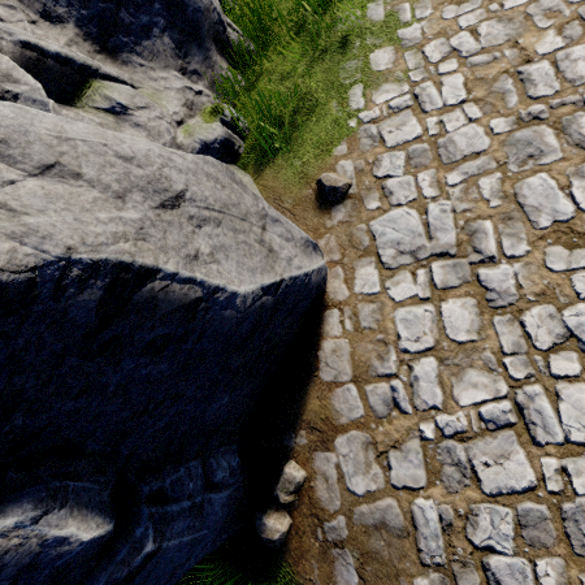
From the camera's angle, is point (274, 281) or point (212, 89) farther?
point (212, 89)

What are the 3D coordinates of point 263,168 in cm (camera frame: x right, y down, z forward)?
(-29, -126, 410)

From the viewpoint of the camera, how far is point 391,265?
343cm

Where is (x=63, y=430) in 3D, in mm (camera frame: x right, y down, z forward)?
(-1000, 595, 1863)

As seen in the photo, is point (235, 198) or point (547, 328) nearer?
point (235, 198)

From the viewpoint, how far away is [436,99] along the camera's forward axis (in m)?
3.72

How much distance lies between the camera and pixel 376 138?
383 cm

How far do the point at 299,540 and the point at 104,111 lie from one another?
3826 millimetres

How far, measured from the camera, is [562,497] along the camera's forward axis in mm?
2675

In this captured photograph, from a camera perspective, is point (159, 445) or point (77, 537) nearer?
point (77, 537)

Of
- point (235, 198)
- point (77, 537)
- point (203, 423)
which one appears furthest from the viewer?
point (203, 423)

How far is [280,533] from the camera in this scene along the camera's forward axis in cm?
325

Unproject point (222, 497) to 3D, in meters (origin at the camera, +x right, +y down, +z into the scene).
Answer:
(-0.46, 1.34, 2.86)

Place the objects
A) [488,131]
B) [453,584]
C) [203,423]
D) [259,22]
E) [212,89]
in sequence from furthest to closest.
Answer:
[259,22] → [212,89] → [488,131] → [453,584] → [203,423]

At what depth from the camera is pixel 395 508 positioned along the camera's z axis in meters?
3.06

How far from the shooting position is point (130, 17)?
379 cm

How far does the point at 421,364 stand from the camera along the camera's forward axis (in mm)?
3165

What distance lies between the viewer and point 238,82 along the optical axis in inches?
182

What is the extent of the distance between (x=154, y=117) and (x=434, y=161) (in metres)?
2.54

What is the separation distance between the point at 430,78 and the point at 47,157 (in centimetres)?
352

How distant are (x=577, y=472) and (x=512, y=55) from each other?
3356 mm

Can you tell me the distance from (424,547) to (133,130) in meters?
3.93

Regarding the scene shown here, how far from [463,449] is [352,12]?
4.38m
